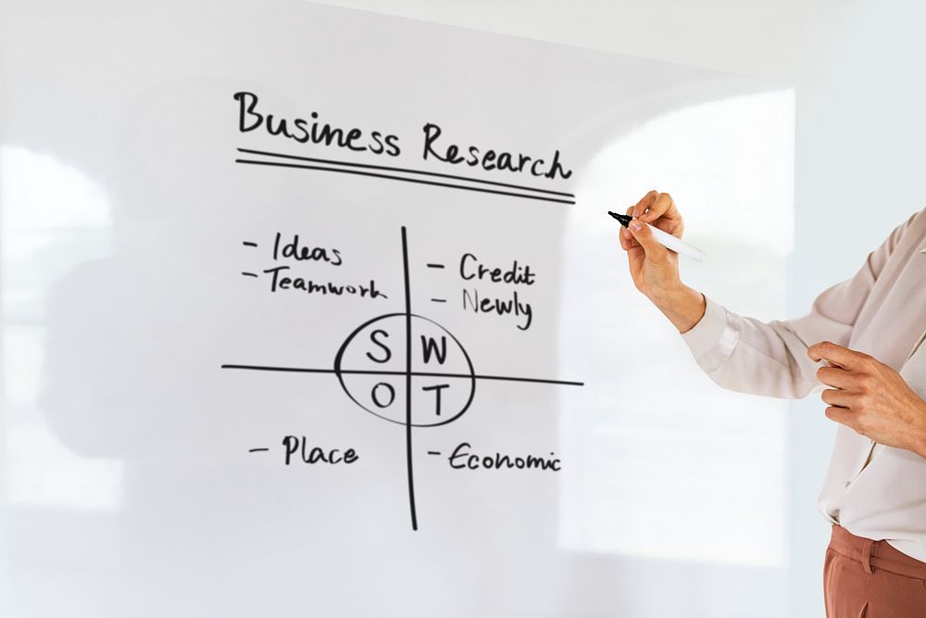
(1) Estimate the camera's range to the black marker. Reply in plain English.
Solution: The depth is 5.0 ft.
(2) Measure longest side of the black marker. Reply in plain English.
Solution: I'd put the black marker at 0.4 ft.
